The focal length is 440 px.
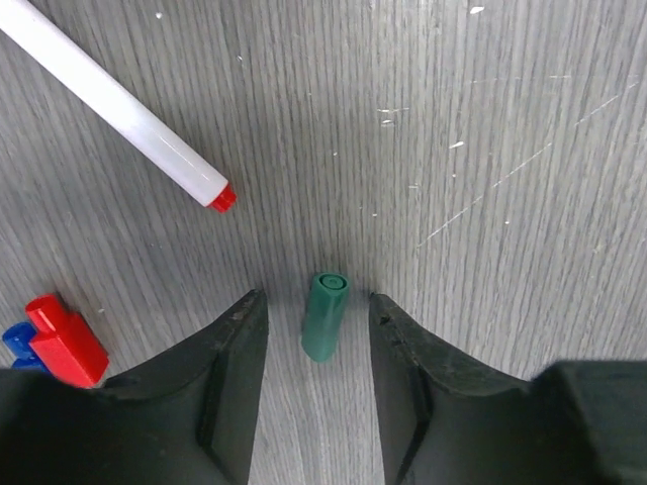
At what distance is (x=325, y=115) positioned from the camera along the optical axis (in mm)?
120

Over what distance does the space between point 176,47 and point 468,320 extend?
129mm

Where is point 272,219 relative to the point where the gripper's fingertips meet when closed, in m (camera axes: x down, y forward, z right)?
(-0.026, -0.015, -0.014)

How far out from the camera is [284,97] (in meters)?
0.117

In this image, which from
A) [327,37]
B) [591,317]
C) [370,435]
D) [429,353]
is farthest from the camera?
[370,435]

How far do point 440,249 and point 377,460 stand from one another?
0.114 m

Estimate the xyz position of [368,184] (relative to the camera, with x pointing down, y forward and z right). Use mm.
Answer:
(-17, 131, 13)

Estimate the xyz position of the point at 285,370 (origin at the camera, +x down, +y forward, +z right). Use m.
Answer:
(0.049, 0.167, -0.014)

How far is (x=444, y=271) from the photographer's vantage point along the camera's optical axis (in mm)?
148

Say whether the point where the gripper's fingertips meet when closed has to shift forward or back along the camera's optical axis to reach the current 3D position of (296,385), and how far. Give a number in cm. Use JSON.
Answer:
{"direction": "forward", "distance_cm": 2.3}

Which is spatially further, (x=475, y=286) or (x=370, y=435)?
(x=370, y=435)

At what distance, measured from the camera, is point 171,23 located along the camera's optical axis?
10.6cm

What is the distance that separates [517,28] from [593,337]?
0.400ft

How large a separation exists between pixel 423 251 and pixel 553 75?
0.204 ft

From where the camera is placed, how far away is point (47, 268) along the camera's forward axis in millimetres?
139

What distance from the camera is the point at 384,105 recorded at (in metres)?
0.119

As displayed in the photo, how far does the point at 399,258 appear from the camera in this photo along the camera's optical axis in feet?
0.474

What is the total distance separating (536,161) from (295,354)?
0.344ft

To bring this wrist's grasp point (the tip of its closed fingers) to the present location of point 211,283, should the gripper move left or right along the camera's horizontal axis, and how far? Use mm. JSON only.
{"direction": "left", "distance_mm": 35}

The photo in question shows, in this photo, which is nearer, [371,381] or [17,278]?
[17,278]

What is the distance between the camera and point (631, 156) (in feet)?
0.428

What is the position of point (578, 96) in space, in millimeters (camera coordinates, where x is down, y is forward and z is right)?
(-41, 121, 71)

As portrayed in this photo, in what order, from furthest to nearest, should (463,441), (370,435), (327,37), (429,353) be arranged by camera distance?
(370,435)
(327,37)
(429,353)
(463,441)

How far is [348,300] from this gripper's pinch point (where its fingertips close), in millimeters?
11

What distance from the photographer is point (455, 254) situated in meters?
0.145

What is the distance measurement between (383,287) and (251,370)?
5.9 cm
